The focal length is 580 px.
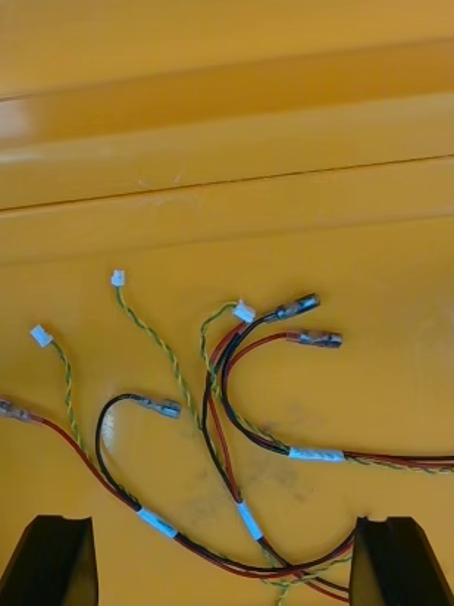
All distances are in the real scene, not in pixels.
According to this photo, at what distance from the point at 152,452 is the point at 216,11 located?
182 mm

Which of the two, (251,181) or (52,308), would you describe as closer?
(251,181)

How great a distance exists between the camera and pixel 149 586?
30.6 centimetres

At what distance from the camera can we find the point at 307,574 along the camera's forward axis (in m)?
0.298

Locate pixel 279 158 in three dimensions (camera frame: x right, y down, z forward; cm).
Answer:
(1.3, -3.4, 13.5)

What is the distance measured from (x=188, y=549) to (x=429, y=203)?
21.7cm

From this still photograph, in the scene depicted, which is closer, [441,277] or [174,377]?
[441,277]

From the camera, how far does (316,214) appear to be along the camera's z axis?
0.465 ft

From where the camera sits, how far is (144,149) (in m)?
0.135

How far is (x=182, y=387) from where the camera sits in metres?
0.246

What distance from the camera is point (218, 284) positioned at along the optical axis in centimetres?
22.3

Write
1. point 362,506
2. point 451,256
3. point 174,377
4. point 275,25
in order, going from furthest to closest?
1. point 362,506
2. point 174,377
3. point 451,256
4. point 275,25

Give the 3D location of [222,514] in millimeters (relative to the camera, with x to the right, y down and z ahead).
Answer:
(-2, 98, 280)

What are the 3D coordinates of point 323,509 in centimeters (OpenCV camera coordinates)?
(4.5, 9.5, 27.8)

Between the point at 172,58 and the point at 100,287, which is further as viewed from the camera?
the point at 100,287

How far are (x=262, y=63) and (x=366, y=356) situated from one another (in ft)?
0.400

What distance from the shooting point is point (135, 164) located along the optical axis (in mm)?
137

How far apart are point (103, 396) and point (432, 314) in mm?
138

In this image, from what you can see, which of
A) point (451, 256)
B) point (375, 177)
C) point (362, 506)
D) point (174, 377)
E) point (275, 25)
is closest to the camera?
point (375, 177)

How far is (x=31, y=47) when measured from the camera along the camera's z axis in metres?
0.182

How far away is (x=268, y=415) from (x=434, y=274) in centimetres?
9.0

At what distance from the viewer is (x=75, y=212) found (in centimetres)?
14.3

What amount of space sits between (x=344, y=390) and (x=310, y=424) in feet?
0.072
